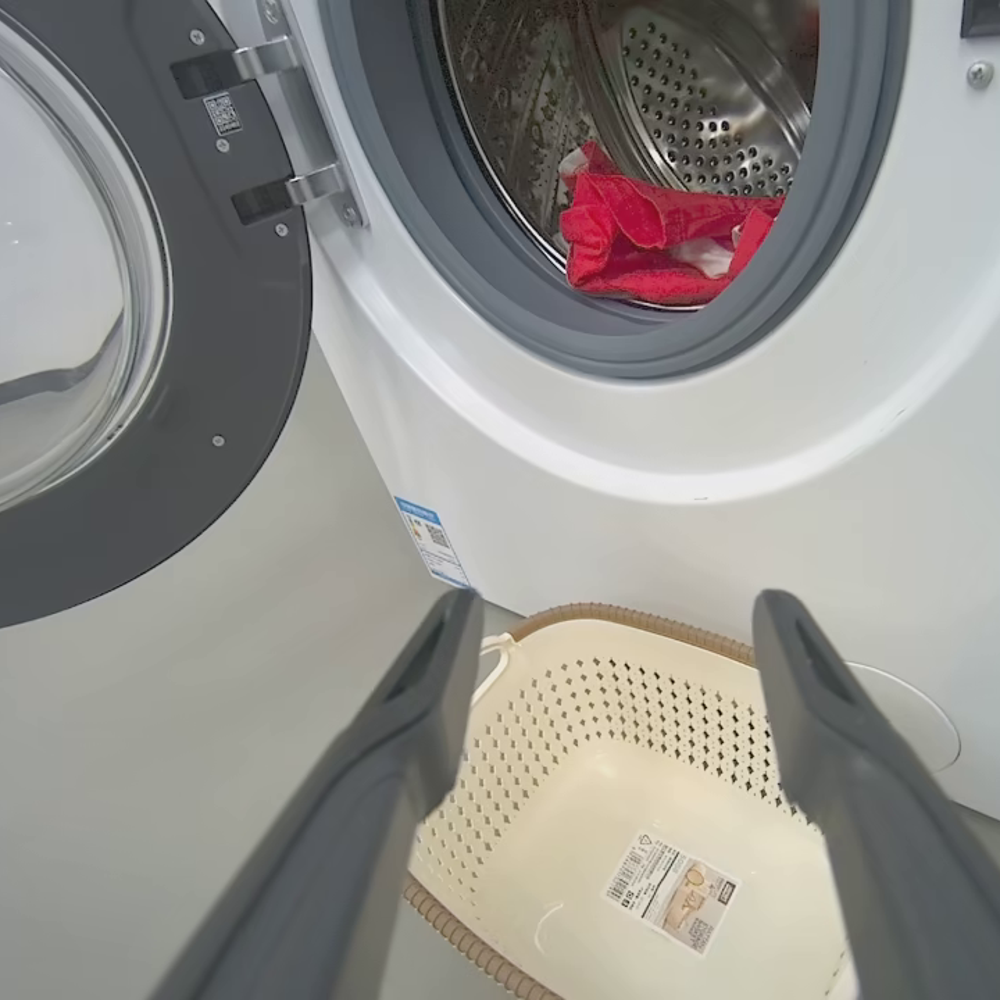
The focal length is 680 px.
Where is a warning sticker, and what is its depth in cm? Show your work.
Location: (672, 890)
Endpoints: (620, 863), (721, 919)
Apparent size = √((721 - 620)² + (919 - 863)²) = 115 px
True size ≈ 7.0 cm
Distance from the camera = focal length · true size / apparent size = 680 · 7.0 / 115 = 41.4 cm
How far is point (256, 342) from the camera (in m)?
0.442
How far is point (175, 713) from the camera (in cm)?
63.3
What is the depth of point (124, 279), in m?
0.378
